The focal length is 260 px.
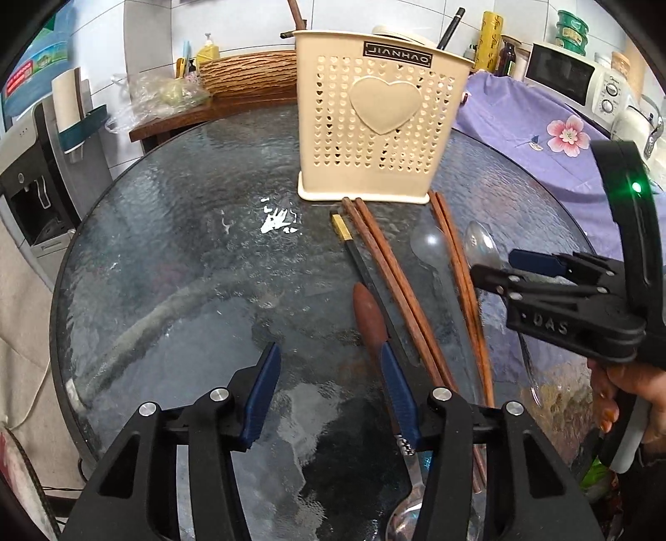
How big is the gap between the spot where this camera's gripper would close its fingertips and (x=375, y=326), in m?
0.028

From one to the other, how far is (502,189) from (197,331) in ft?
1.358

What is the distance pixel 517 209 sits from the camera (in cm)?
27.4

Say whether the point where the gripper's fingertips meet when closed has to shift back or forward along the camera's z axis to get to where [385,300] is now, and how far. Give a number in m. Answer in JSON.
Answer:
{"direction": "forward", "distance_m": 0.037}

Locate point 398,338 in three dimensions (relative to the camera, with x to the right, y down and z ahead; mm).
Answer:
(39, 35, 146)

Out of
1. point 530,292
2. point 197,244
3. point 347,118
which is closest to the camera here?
point 530,292

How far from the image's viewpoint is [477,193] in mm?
281

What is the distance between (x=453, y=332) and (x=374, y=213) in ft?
0.419

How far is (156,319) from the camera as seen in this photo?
0.146 m

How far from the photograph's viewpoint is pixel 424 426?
6.2cm

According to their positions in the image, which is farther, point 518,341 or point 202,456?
point 518,341

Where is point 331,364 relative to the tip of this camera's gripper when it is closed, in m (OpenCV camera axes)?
(0.000, 0.013, 0.008)

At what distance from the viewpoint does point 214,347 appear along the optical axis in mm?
139

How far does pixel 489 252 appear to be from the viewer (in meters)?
0.182

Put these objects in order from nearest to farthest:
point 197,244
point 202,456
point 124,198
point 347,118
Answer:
point 202,456
point 347,118
point 197,244
point 124,198

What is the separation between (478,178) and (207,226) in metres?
0.364

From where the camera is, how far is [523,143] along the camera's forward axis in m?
0.524

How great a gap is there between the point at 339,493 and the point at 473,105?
0.888 metres

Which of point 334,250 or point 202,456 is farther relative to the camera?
point 334,250

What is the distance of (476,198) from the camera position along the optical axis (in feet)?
0.891

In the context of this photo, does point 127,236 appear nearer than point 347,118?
No

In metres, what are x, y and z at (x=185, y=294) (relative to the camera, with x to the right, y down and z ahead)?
(-0.105, 0.010, 0.161)

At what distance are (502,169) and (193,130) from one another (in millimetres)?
604

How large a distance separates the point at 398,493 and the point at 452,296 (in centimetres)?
13.6

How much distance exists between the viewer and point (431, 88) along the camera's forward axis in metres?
0.147

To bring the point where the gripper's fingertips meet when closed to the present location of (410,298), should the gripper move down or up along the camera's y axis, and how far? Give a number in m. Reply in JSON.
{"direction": "up", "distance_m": 0.022}

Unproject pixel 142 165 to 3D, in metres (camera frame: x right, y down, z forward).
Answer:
(-0.311, -0.187, 0.302)
